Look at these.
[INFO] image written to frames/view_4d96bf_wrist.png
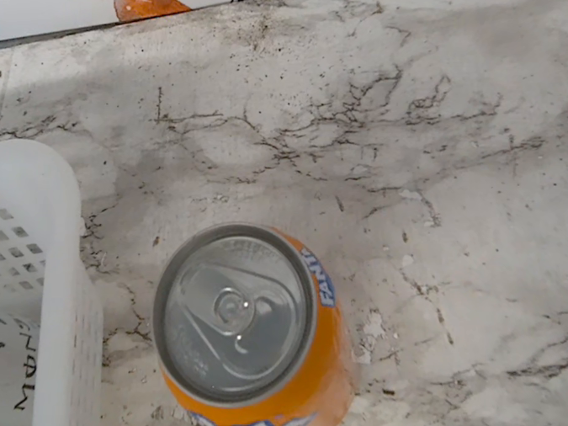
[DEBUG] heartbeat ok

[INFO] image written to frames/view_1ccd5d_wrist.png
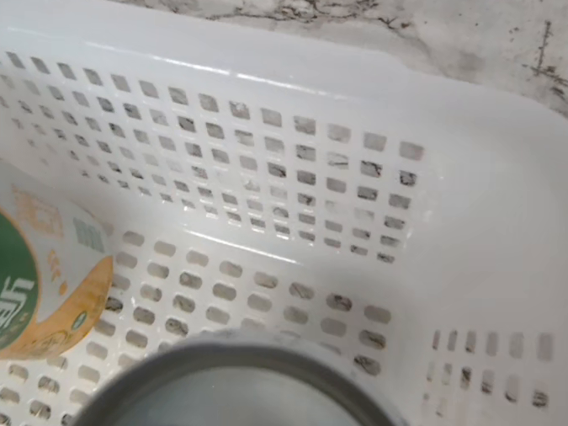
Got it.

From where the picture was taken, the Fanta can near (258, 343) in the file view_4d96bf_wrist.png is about 17.8 centimetres away.
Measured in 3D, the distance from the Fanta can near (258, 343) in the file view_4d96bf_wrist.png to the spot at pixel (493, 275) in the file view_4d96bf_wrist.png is 15.4 centimetres.
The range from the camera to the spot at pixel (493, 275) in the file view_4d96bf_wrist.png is 28.8 centimetres.
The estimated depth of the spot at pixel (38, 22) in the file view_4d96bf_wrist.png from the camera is 40.1 centimetres.
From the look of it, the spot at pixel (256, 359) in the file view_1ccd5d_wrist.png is 9.0 centimetres from the camera.
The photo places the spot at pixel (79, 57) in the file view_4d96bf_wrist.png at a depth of 38.6 centimetres.
